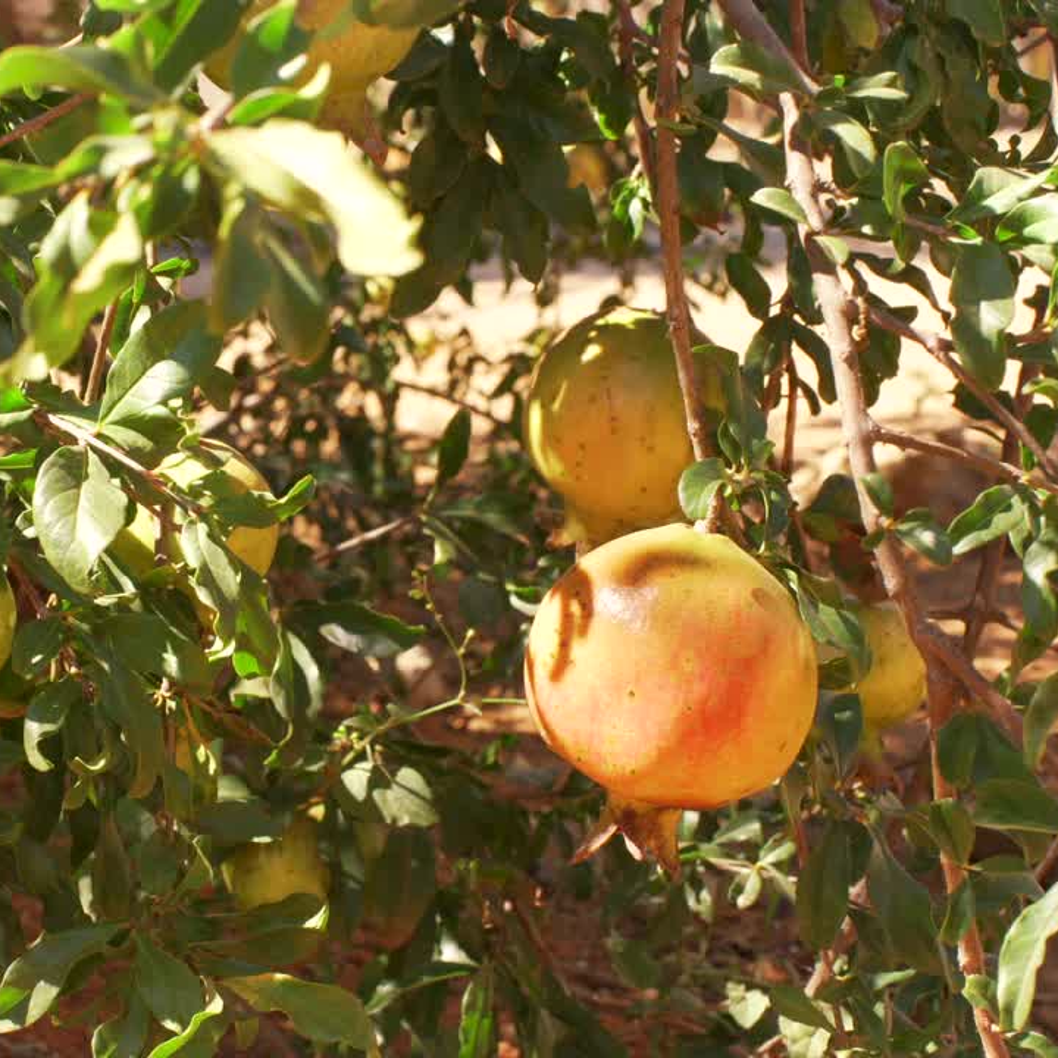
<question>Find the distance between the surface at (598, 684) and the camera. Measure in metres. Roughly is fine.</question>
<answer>0.80 metres.</answer>
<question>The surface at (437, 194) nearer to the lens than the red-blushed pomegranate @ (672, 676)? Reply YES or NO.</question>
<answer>NO.</answer>
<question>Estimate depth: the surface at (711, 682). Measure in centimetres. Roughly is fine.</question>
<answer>79 centimetres.</answer>
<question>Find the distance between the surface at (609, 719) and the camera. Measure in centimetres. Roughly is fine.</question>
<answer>80 centimetres.</answer>
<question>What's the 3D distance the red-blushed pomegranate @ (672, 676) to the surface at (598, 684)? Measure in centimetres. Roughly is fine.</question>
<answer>2 centimetres.</answer>
